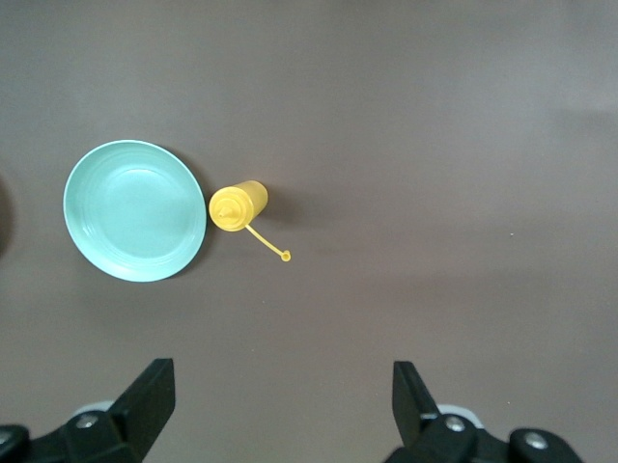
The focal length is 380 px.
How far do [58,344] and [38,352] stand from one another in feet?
0.12

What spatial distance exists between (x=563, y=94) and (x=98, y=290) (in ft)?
2.37

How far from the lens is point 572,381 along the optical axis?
1.937 ft

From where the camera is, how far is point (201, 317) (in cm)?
57.3

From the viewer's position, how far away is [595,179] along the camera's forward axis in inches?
20.61

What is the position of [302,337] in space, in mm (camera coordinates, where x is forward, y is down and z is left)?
(578, 161, 14)

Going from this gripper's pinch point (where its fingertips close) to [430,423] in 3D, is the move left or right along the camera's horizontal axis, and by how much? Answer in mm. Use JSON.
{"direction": "right", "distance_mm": 45}

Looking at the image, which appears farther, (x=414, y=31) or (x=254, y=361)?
(x=254, y=361)

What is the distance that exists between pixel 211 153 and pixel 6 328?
432 mm

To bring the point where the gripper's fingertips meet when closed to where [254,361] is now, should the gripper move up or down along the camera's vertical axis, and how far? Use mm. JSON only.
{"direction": "down", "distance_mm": 142}

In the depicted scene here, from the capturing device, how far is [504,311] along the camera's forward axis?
56.7 cm

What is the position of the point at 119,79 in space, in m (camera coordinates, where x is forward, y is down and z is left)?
(0.501, -0.208, 0.260)

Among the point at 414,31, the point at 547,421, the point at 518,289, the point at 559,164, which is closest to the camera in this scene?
the point at 414,31

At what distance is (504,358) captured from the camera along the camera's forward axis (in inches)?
22.95

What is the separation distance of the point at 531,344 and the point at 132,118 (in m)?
0.68

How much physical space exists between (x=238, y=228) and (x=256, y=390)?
0.33m

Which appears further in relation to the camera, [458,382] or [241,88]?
[458,382]

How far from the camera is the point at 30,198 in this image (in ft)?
1.76

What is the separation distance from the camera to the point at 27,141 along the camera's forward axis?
1.707ft

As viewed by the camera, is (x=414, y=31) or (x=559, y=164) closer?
(x=414, y=31)

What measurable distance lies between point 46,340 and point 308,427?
1.446 ft

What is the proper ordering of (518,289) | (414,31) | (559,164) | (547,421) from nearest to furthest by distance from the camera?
(414,31) → (559,164) → (518,289) → (547,421)

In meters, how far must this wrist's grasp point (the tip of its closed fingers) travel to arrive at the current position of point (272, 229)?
0.39

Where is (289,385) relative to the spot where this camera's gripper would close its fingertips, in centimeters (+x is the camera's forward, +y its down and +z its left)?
(43.2, 18.4, 2.5)

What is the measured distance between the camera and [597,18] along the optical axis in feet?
1.58

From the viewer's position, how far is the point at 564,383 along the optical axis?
59.1cm

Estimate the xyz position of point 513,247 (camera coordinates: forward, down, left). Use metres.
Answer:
(0.545, 0.021, -0.296)
